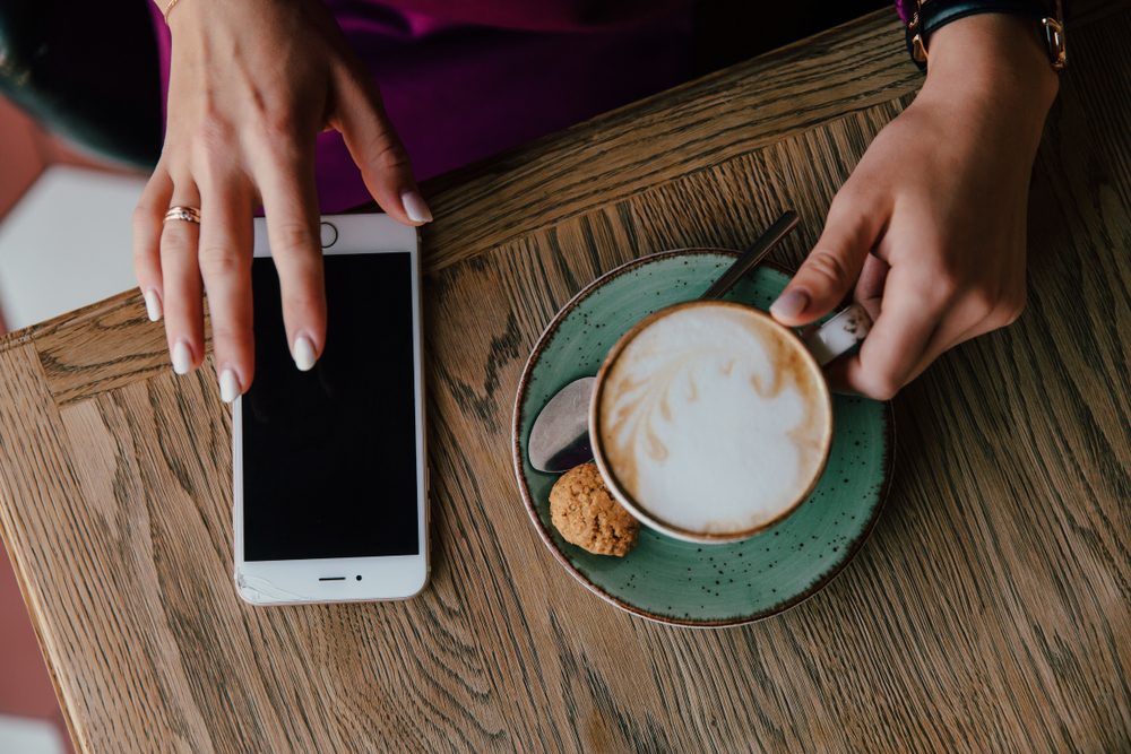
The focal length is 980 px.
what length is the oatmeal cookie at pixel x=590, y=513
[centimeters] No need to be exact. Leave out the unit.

4

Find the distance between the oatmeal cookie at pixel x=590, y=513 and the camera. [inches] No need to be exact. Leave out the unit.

14

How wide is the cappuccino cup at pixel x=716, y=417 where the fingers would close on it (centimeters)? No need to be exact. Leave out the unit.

8

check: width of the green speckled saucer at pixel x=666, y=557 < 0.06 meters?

no

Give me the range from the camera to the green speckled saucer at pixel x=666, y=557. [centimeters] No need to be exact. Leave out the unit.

36

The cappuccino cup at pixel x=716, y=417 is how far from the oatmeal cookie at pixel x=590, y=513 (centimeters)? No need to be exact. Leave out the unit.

6

